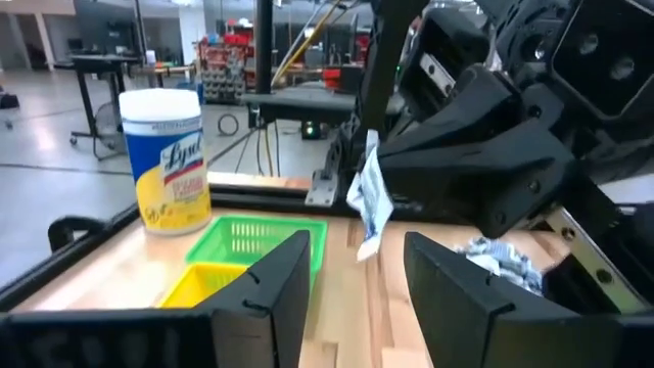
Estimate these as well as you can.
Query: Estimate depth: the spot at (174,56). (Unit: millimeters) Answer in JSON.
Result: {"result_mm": 4798}
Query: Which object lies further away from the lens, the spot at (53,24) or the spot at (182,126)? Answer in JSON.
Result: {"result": "spot at (53,24)"}
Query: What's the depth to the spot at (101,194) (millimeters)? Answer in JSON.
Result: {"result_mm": 2728}
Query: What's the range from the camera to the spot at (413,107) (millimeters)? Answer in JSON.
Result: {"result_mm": 224}
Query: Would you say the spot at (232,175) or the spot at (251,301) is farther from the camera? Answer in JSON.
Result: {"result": "spot at (232,175)"}
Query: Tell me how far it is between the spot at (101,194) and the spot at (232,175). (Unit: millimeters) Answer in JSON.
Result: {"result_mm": 2597}
